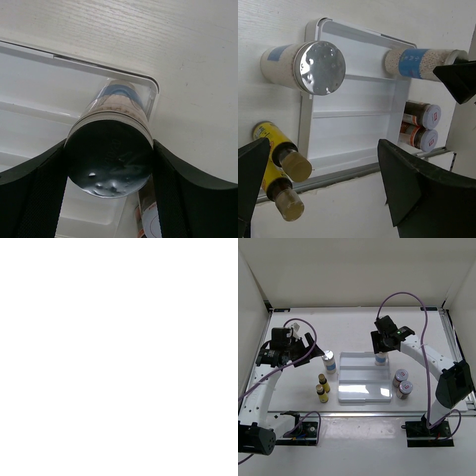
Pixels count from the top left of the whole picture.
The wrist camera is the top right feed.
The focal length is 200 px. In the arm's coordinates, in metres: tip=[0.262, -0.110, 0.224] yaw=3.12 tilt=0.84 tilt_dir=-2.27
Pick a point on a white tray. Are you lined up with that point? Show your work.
White tray: at (304, 124)
Spot straight below the gripper: (252, 103)
Error right in the picture ≈ 0.083 m
Error up in the picture ≈ -0.044 m
Picture right, in the arm's axes = (cos(yaw), sin(yaw)) = (cos(3.12), sin(3.12)) = (-1.000, 0.022)
Picture up, in the arm's axes = (-sin(yaw), cos(yaw)) = (-0.022, -1.000)
Move = error right × picture right + error up × picture up = 0.083 × (-1.000, 0.022) + (-0.044) × (-0.022, -1.000) = (-0.082, 0.046) m
Goal = tip + move = (0.262, -0.110) + (-0.082, 0.046) = (0.180, -0.064) m
Length of the move = √((-0.082)² + 0.046²) = 0.094 m
Lined up (within 0.02 m)? 0.094 ≥ 0.02, so no
